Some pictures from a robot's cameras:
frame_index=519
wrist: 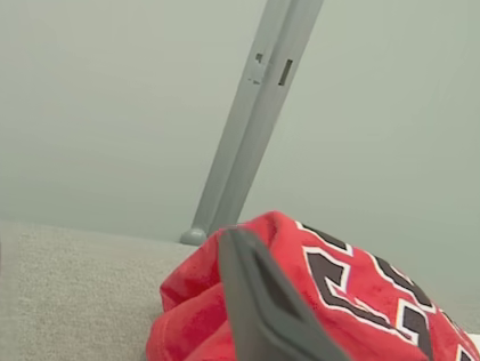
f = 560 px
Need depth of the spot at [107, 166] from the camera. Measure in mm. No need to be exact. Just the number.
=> 743
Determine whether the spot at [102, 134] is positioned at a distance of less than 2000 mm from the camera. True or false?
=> True.
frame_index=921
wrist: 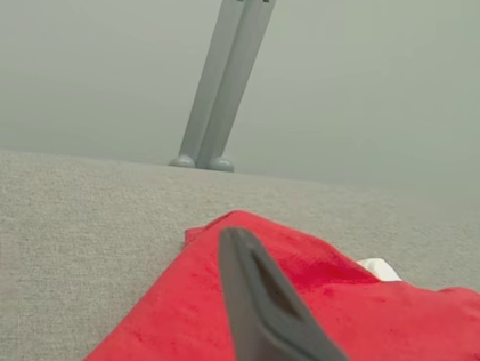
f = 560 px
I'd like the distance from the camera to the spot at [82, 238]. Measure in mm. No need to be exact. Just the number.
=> 336
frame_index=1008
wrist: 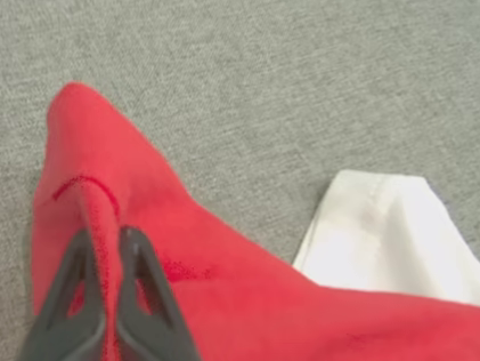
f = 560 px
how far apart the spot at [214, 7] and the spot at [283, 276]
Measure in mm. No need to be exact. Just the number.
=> 103
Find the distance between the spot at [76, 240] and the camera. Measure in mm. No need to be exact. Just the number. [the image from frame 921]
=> 332
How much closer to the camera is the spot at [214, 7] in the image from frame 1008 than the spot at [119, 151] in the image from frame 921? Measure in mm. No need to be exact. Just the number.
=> 579
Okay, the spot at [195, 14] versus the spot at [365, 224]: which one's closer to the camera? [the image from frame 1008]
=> spot at [365, 224]
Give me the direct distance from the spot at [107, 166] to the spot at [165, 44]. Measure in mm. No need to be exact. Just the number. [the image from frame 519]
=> 175
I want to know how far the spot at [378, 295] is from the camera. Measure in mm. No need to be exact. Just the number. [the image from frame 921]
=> 315
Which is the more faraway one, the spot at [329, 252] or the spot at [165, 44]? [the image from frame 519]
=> spot at [165, 44]
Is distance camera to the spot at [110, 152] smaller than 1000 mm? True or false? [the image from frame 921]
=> True.
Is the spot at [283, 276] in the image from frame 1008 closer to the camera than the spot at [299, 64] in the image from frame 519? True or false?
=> True.
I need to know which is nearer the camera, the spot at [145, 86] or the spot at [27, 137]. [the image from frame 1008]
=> spot at [27, 137]
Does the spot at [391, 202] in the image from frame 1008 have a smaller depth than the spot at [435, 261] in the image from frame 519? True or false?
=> True.
